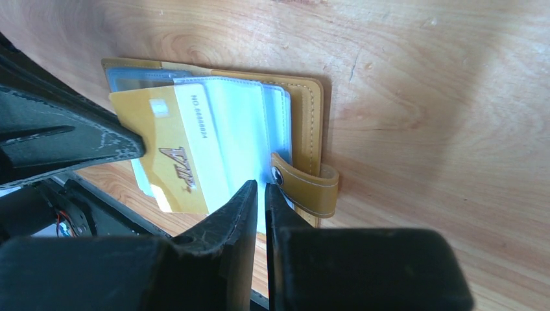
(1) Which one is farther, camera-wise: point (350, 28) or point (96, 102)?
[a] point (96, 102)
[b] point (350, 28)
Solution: a
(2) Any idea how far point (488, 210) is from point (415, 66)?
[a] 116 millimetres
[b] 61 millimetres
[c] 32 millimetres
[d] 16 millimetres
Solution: b
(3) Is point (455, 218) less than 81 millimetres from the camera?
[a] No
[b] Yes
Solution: a
